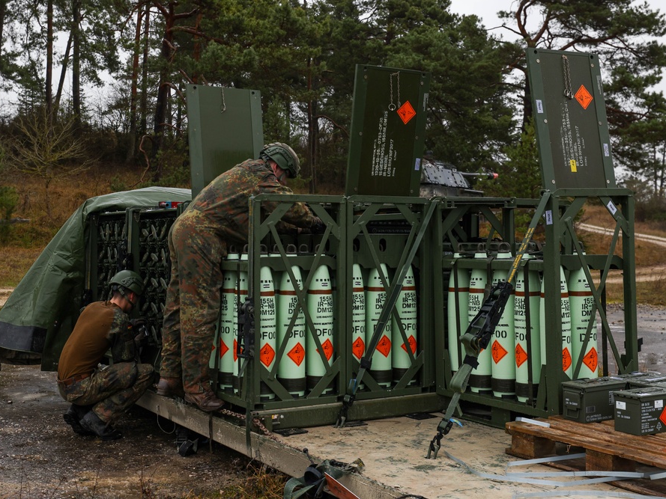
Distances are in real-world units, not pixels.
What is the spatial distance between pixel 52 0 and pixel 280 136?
765 inches

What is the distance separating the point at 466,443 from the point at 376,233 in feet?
6.42

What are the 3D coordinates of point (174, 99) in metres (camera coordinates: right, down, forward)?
(-7.49, -7.14, 35.79)

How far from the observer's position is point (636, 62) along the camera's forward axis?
103 ft

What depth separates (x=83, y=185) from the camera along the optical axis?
1518 inches

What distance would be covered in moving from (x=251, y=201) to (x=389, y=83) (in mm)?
1723

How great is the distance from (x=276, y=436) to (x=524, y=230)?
2489 centimetres

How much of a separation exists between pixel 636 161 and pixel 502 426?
28.7 meters

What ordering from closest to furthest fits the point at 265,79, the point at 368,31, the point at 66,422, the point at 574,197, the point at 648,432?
the point at 648,432, the point at 574,197, the point at 66,422, the point at 265,79, the point at 368,31

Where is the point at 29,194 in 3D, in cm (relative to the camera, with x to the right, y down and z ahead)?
(-1457, -263, 3623)

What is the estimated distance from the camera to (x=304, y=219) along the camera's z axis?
594cm

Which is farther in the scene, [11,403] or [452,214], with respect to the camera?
[11,403]

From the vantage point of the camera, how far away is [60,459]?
6281mm

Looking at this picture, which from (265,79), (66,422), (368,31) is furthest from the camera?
(368,31)

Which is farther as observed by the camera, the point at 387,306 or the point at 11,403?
the point at 11,403

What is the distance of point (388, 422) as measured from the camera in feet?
19.7

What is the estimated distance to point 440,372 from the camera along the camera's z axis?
6277mm

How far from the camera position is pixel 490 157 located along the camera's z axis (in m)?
33.9

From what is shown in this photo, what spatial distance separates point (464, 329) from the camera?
6039mm

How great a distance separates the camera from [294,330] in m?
5.91

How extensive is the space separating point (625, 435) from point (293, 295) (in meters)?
2.56

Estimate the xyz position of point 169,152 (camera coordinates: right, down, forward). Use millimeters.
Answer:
(-6663, -3973, 30805)

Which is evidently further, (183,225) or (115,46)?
(115,46)
